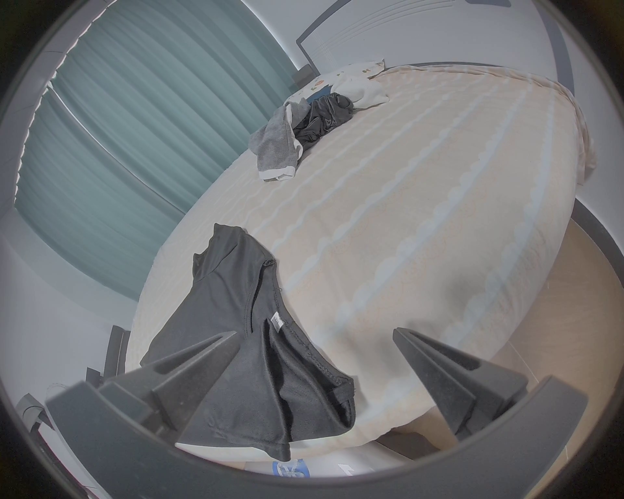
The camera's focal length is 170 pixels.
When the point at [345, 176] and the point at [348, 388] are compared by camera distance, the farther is the point at [345, 176].
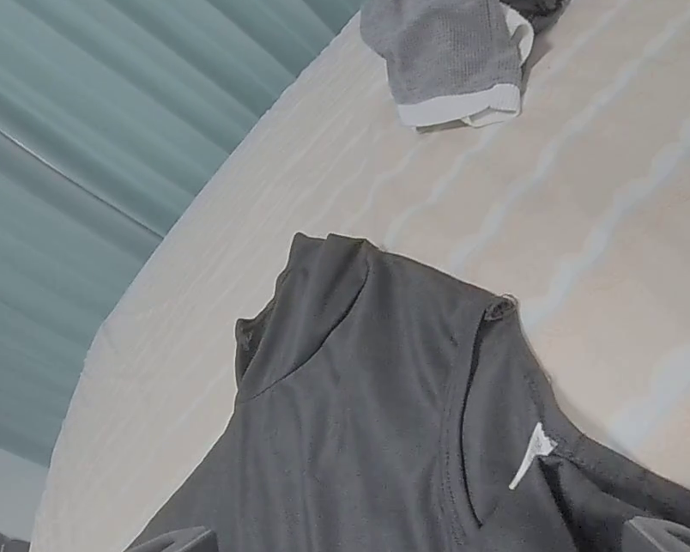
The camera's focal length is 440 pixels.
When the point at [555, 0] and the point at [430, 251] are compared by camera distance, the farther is the point at [555, 0].
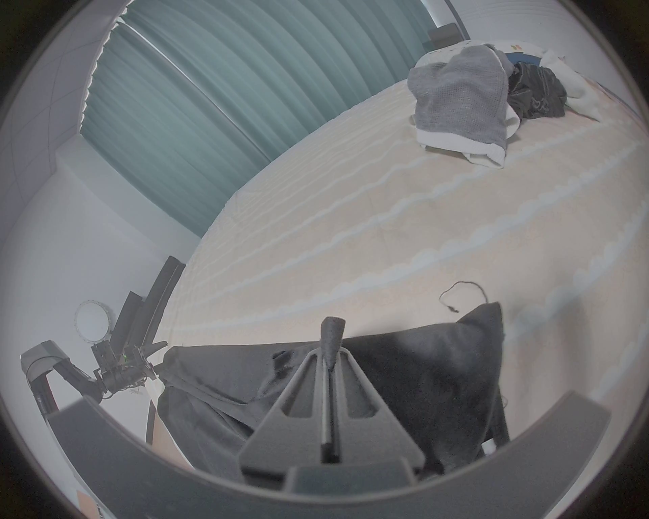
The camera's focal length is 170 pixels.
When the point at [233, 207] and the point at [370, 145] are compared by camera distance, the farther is the point at [233, 207].
